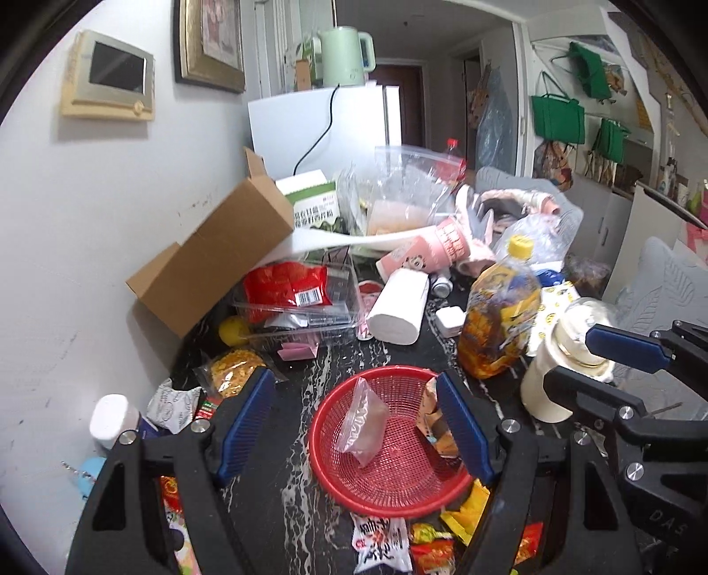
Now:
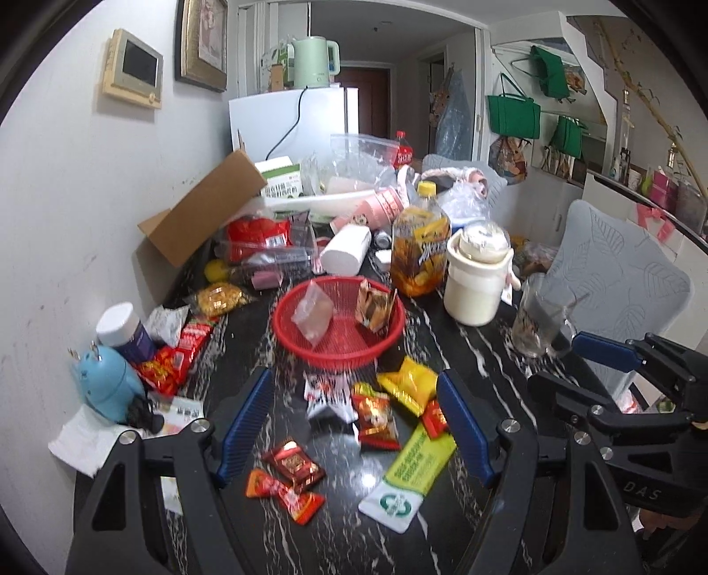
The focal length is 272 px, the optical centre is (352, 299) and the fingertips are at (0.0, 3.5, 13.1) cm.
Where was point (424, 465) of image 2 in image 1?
out of view
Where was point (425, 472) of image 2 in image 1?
out of view
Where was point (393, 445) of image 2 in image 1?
out of view
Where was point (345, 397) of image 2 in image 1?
[401, 539]
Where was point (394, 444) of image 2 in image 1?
out of view
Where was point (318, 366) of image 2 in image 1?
[371, 516]
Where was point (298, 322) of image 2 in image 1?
[344, 449]
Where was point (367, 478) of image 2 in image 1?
out of view
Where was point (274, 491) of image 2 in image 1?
out of view
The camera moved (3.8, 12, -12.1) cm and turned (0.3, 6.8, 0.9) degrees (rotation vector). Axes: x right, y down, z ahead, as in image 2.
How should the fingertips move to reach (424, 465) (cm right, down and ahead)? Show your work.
Same point in image 1: out of view, so can't triangulate
Depth by eye: about 24.0 cm
Right of the camera: about 7.5 cm
Down from the camera: about 17.4 cm
From the fingertips = (right, down, depth) - fingertips = (7.5, 17.4, 24.0) - (0.0, 3.5, 13.1) = (7.5, 13.9, 10.9) cm
Between the fingers? no
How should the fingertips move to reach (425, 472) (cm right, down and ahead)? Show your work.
Same point in image 1: out of view, so can't triangulate
Depth by eye: about 23.3 cm
Right of the camera: about 7.5 cm
Down from the camera: about 17.9 cm
From the fingertips = (right, down, depth) - fingertips = (7.5, 17.9, 23.3) - (0.0, 3.5, 13.1) = (7.5, 14.4, 10.2) cm
Between the fingers? no
